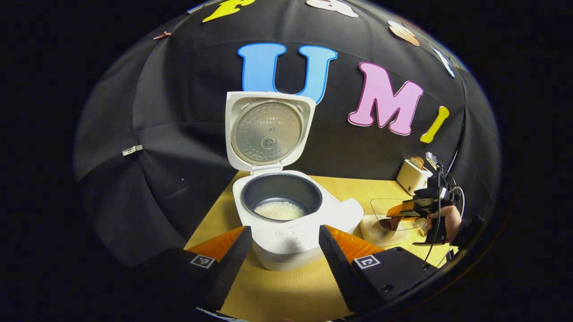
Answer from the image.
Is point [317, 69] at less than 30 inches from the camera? Yes
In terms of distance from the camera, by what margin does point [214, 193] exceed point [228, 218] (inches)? Approximately 12.7 inches
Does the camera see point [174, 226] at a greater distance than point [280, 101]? Yes
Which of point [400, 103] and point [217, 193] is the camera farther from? Point [217, 193]
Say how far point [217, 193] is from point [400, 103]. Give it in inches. Approximately 41.6 inches
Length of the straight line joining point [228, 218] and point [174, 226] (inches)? Approximately 16.8 inches
